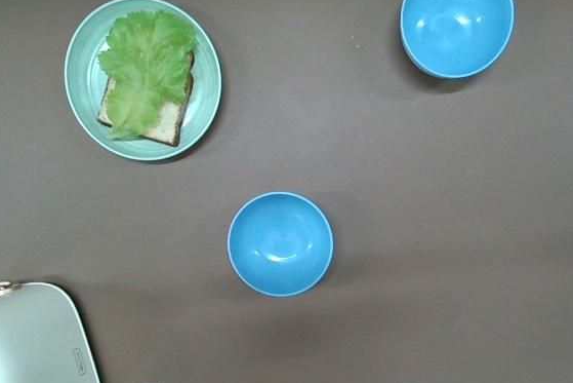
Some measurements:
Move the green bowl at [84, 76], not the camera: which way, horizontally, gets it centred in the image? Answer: right
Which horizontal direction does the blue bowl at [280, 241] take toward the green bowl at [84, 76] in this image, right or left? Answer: left
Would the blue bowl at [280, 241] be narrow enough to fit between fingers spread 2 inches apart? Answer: no
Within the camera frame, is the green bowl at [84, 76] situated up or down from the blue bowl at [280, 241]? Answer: up
